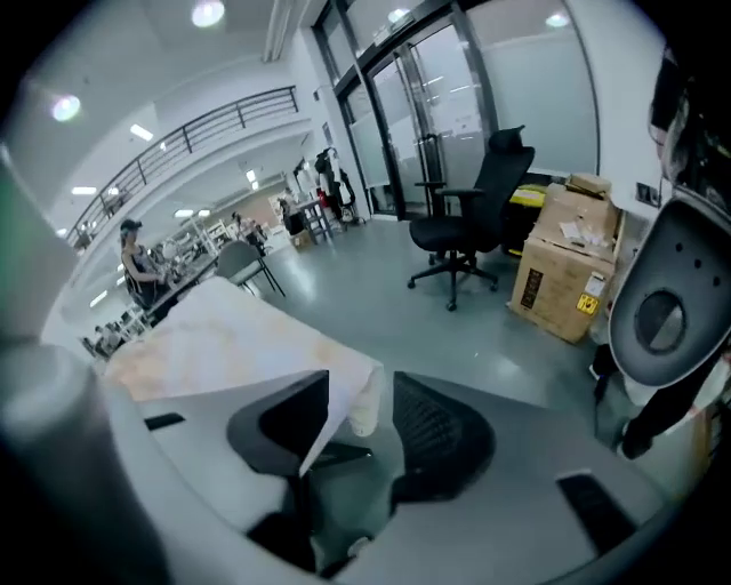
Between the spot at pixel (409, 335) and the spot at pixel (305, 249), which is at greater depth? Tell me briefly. The more distant is the spot at pixel (305, 249).
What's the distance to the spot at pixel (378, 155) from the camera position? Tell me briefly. 2.58 meters, roughly.
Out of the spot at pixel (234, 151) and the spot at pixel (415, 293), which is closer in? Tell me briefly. The spot at pixel (415, 293), by the look of it.
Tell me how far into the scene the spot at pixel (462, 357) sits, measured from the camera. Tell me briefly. Looks like 0.82 meters.
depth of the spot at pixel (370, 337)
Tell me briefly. Around 1.13 meters.
